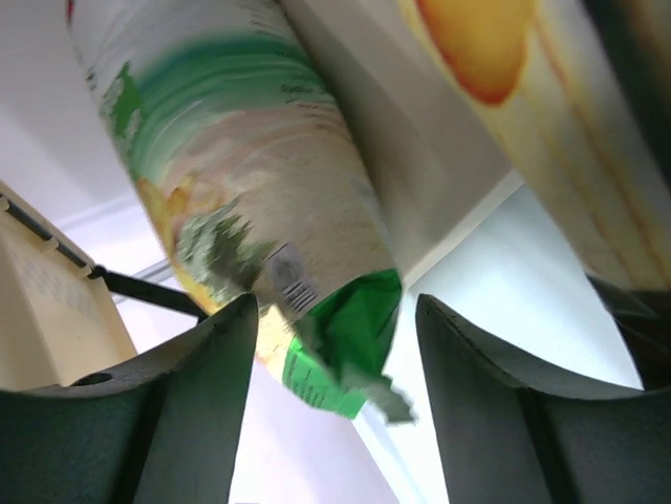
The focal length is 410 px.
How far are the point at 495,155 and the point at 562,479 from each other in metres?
0.083

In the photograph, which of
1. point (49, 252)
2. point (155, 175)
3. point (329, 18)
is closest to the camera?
point (155, 175)

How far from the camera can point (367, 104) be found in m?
0.158

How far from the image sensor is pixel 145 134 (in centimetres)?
13.7

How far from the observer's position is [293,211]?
0.116 m

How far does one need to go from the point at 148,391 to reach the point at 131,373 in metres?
0.015

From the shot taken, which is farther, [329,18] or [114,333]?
[114,333]

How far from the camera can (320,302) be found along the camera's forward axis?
0.109m

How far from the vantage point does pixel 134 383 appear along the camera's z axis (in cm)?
7.1

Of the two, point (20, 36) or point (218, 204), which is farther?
point (20, 36)

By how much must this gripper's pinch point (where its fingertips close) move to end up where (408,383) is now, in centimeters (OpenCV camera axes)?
(6.1, 9.7, 21.2)

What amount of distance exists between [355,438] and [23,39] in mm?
769

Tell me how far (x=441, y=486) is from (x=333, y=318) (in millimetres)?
400

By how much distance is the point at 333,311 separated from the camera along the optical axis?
0.363 feet

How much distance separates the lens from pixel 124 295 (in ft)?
1.665

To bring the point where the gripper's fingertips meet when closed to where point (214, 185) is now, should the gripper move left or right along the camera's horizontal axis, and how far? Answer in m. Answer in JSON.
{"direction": "left", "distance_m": 0.036}

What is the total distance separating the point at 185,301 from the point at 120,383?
1.559 ft

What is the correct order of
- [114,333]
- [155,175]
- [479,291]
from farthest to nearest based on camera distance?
[114,333], [479,291], [155,175]

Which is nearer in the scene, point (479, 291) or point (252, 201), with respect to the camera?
point (252, 201)

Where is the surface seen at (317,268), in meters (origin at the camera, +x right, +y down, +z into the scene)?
(-0.006, 0.003, 0.110)

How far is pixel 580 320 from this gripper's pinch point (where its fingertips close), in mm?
92

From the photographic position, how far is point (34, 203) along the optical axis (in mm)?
482

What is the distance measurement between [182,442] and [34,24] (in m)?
0.372

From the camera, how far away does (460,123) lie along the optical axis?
0.394 ft

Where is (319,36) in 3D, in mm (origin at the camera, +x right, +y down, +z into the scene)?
(-9, -90, 168)

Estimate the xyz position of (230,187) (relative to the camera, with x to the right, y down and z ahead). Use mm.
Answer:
(-32, -20, 121)

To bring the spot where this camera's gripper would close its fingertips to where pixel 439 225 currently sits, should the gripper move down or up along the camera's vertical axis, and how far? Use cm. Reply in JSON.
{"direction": "up", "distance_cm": 2.8}
